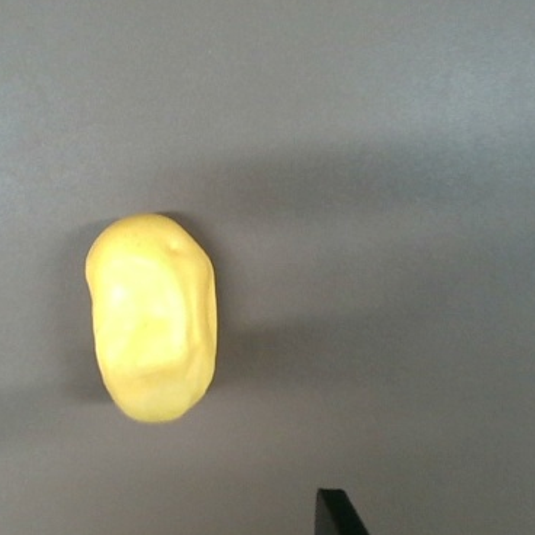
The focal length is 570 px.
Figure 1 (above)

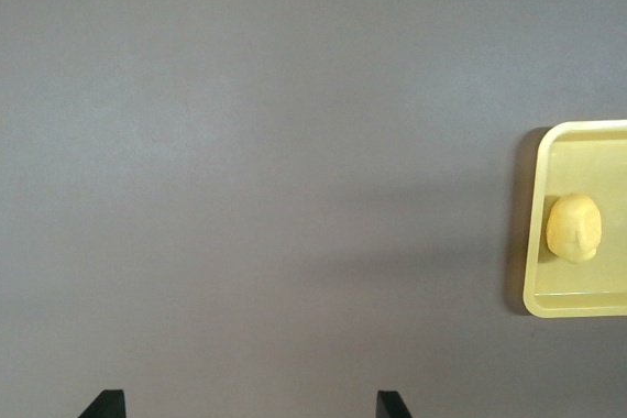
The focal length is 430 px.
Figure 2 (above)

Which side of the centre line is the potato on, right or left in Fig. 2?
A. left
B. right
B
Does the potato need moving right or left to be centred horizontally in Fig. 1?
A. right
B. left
A
